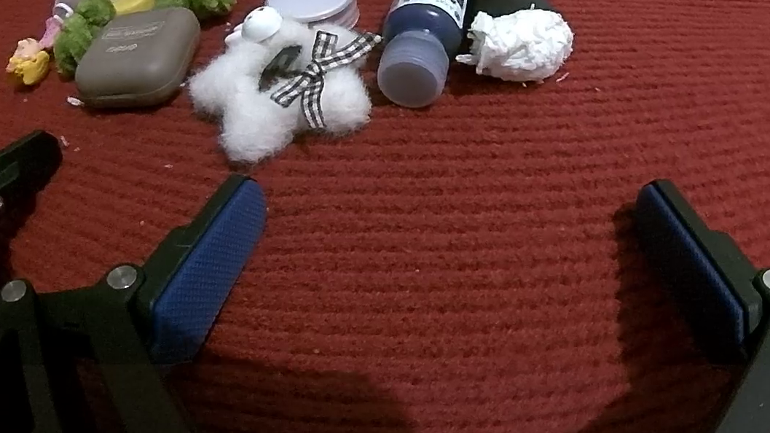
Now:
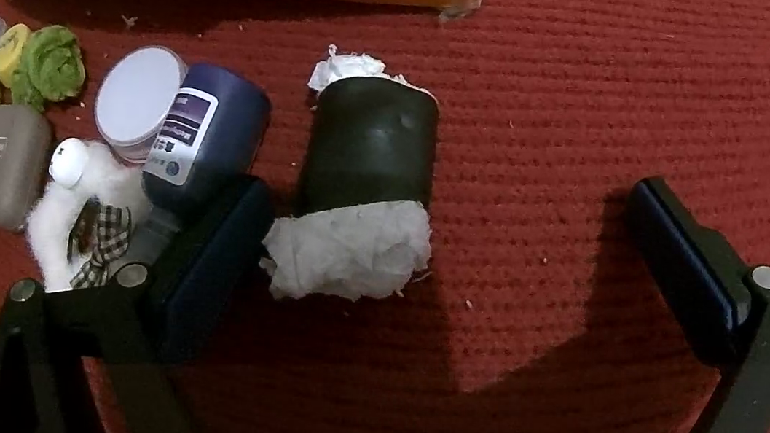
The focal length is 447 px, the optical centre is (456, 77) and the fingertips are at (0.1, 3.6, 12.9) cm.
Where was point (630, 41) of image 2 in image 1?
out of view
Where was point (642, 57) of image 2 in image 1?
out of view
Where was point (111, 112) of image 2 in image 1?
[287, 5]
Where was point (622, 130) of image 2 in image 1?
[646, 15]
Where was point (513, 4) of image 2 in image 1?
out of view
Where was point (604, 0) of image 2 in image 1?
out of view
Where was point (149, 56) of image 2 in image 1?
out of view
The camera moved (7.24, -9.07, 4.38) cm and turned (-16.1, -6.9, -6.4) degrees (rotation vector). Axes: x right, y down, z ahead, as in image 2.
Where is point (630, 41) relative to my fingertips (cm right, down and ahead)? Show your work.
Same point in image 1: out of view, so can't triangulate
Depth by eye ≈ 15.8 cm
Right of the camera ≈ 6.5 cm
Down from the camera ≈ -1.4 cm
From the fingertips = (right, down, depth) − fingertips = (6.5, -1.4, 15.8) − (0.1, 3.6, 12.9) = (6.4, -5.0, 2.9) cm
Between the fingers? no
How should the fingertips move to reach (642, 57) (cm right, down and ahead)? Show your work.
Same point in image 1: out of view, so can't triangulate
Depth by eye ≈ 15.4 cm
Right of the camera ≈ 6.8 cm
Down from the camera ≈ -0.8 cm
From the fingertips = (right, down, depth) − fingertips = (6.8, -0.8, 15.4) − (0.1, 3.6, 12.9) = (6.7, -4.4, 2.5) cm
Between the fingers? no
